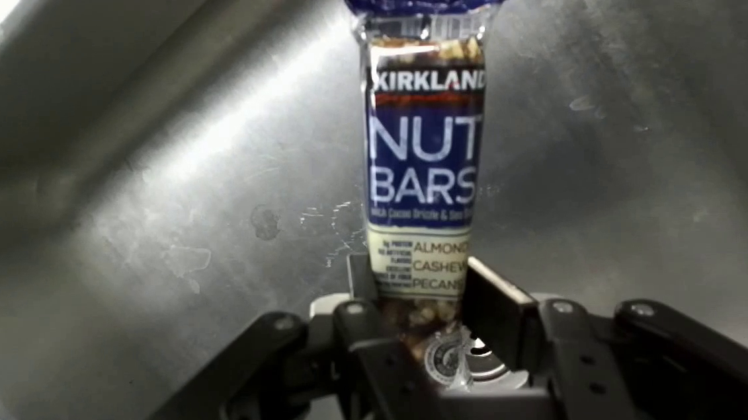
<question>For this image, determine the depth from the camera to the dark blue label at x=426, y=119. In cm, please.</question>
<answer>12.5 centimeters</answer>
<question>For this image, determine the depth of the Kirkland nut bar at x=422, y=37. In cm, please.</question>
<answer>11.9 centimeters</answer>
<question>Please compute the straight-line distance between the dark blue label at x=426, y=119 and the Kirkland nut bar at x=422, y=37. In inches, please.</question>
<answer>0.8 inches</answer>
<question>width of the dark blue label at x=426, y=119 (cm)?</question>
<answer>3.0 centimeters</answer>
